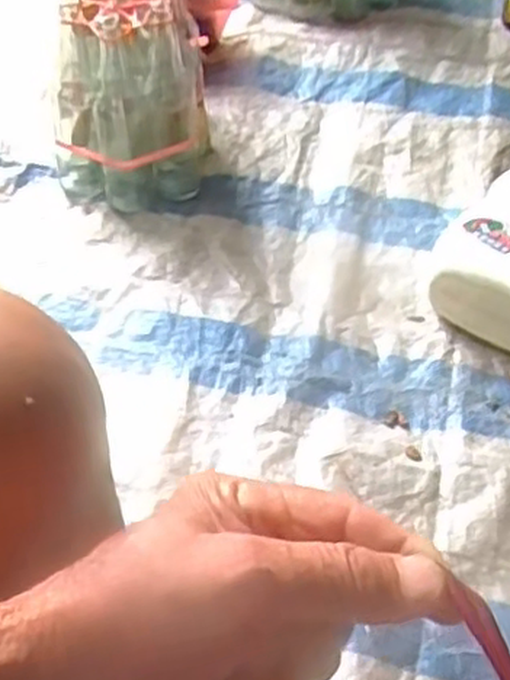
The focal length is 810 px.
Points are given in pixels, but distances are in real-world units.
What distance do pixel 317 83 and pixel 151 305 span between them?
1.738ft

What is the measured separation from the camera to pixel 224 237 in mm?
1104

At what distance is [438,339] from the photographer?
38.72 inches

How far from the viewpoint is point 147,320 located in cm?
100.5

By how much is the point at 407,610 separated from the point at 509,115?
1.163 m

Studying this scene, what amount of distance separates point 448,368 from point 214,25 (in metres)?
0.733

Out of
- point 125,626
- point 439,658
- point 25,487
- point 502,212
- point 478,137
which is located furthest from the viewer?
point 478,137

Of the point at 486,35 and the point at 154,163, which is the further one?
the point at 486,35

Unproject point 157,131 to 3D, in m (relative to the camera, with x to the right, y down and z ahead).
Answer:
(-0.133, -0.282, 1.126)

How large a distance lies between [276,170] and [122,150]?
0.222 meters

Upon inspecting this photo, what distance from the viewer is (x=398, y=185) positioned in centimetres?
117.1

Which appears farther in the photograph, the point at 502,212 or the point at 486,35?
the point at 486,35

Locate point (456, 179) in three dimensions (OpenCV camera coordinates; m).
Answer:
(0.285, -0.226, 1.185)

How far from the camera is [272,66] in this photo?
135.4 cm

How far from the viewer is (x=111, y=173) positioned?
1.135 meters

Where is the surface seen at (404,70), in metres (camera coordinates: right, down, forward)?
(0.236, -0.425, 1.335)

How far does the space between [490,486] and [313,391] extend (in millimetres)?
219

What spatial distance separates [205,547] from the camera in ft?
0.772

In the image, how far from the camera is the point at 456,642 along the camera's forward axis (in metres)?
0.732

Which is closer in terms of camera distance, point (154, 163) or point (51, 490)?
point (51, 490)

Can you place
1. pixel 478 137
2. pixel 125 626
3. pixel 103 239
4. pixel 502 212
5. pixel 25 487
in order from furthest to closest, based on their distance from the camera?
pixel 478 137, pixel 103 239, pixel 502 212, pixel 25 487, pixel 125 626

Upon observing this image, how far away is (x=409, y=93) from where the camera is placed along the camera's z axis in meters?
1.310

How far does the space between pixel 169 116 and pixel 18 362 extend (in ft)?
2.775
